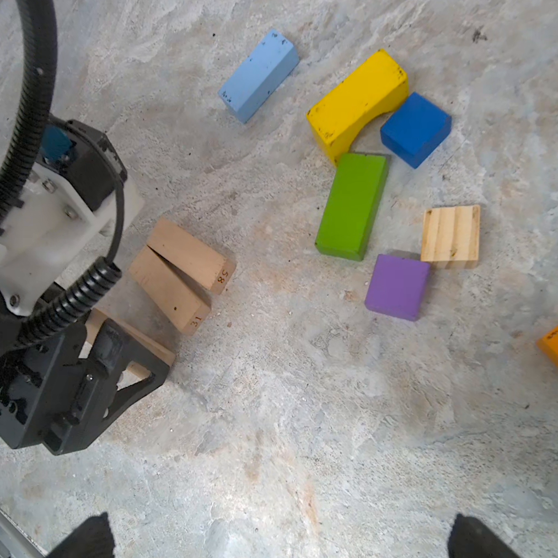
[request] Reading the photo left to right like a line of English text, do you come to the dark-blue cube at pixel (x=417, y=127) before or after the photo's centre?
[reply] After
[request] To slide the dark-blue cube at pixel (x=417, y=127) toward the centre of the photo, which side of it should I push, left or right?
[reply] Right
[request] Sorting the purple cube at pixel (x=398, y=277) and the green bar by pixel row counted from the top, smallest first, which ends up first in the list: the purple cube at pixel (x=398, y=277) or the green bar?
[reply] The green bar
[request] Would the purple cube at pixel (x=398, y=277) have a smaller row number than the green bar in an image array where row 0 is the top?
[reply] No
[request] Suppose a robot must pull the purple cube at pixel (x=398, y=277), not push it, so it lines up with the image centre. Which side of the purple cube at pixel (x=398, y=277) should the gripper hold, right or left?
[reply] Left
